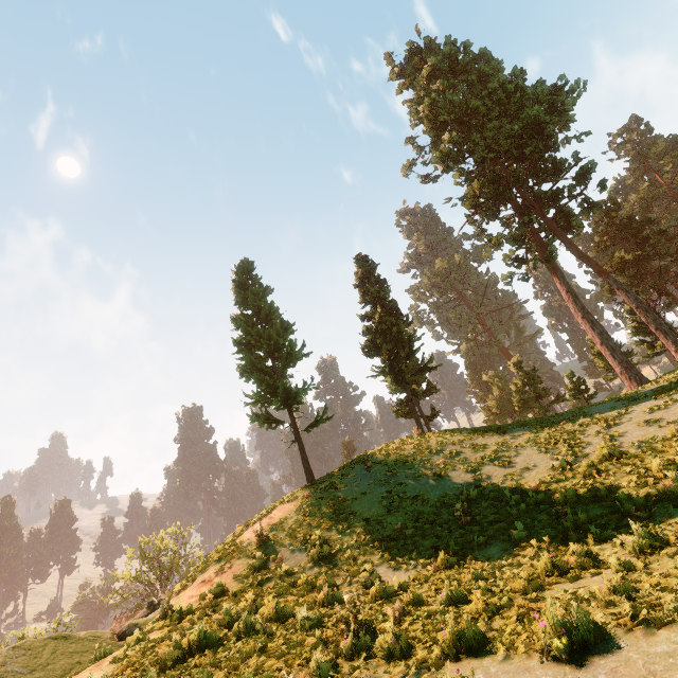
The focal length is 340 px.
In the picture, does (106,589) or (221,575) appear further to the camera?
(106,589)

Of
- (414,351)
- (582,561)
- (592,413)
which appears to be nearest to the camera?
(582,561)

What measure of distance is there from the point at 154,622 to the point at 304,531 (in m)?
5.39

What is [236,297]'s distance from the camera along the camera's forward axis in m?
24.3

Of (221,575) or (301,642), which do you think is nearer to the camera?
(301,642)

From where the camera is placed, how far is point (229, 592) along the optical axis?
10.8m

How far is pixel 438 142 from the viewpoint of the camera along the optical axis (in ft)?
118

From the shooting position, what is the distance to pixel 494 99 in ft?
98.3

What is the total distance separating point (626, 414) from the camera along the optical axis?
13875mm

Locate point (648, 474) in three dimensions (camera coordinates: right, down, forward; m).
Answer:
(8.39, 3.66, 9.18)

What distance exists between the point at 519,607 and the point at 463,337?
6063 centimetres

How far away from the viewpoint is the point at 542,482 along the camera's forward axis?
11734 millimetres

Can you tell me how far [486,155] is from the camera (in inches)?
1130

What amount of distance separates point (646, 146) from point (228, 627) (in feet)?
265

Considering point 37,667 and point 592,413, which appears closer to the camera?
point 37,667

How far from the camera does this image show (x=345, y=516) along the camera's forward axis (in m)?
13.9

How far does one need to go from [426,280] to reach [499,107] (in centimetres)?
3342

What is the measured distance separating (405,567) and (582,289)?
86168 mm

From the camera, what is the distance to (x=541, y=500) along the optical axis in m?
10.7

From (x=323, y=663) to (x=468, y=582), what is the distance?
13.8 ft

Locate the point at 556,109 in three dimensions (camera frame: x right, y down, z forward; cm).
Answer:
(1693, -1783, 2636)

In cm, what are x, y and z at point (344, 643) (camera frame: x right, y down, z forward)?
(10, 533, 594)

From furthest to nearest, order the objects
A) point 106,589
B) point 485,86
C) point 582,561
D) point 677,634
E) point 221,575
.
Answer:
point 106,589 → point 485,86 → point 221,575 → point 582,561 → point 677,634
